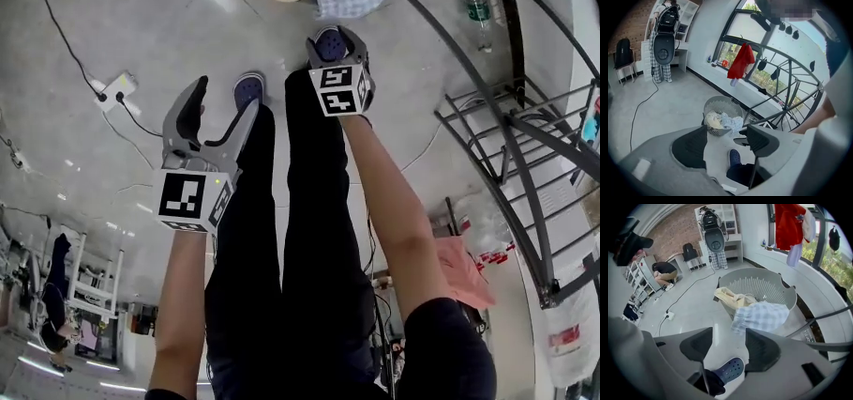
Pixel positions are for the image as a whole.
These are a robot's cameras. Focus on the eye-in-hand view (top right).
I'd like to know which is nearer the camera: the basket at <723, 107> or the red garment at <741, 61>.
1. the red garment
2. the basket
1.
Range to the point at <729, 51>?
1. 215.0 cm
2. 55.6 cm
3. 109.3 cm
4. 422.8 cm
3.
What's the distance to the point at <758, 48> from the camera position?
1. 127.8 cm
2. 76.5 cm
2.
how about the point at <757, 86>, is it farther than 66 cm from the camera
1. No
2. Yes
2.
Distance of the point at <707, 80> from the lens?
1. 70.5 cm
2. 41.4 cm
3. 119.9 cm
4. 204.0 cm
3.
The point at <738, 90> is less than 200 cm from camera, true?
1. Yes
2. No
1.
